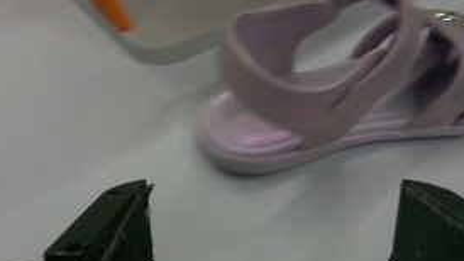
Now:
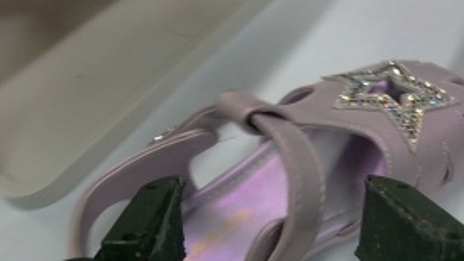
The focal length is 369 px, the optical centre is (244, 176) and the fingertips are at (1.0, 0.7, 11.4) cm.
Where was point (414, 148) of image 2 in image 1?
out of view
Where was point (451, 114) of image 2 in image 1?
out of view
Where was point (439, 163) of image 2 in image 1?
out of view
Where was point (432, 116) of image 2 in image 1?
out of view
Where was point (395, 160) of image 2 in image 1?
out of view
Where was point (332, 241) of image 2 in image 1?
[392, 133]
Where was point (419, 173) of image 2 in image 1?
out of view
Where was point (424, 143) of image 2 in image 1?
out of view
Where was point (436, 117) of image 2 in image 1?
out of view
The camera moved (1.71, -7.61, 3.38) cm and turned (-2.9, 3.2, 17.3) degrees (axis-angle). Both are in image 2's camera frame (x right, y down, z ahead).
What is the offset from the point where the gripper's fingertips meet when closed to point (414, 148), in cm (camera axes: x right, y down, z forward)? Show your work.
In image 1: out of view, so can't triangulate
Depth by eye ≈ 12.8 cm
Right of the camera = (x − centre x) × depth ÷ focal length = (414 − 244) × 12.8 ÷ 369 = 5.9 cm
Down from the camera = (y − centre y) × depth ÷ focal length = (148 − 176) × 12.8 ÷ 369 = -1.0 cm
Offset = (right, down, depth) − fingertips = (5.9, -1.0, 12.8) − (1.0, 0.7, 11.4) = (4.9, -1.7, 1.4) cm
Between the fingers? no
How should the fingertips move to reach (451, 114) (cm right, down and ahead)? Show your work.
In image 1: out of view, so can't triangulate
Depth by eye ≈ 14.1 cm
Right of the camera = (x − centre x) × depth ÷ focal length = (451 − 244) × 14.1 ÷ 369 = 7.9 cm
Down from the camera = (y − centre y) × depth ÷ focal length = (114 − 176) × 14.1 ÷ 369 = -2.4 cm
Offset = (right, down, depth) − fingertips = (7.9, -2.4, 14.1) − (1.0, 0.7, 11.4) = (6.9, -3.1, 2.7) cm
Between the fingers? no
